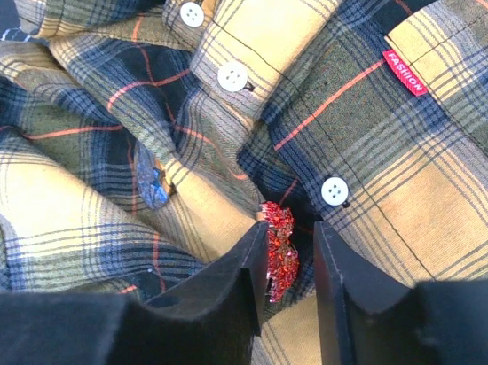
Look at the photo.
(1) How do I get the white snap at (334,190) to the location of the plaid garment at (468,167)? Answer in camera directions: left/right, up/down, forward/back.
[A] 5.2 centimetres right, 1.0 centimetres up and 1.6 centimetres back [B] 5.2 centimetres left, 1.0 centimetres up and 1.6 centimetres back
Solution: [A] 5.2 centimetres right, 1.0 centimetres up and 1.6 centimetres back
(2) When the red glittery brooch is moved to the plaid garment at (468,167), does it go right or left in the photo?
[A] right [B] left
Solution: [A] right
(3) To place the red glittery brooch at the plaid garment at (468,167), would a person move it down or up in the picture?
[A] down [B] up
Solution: [B] up
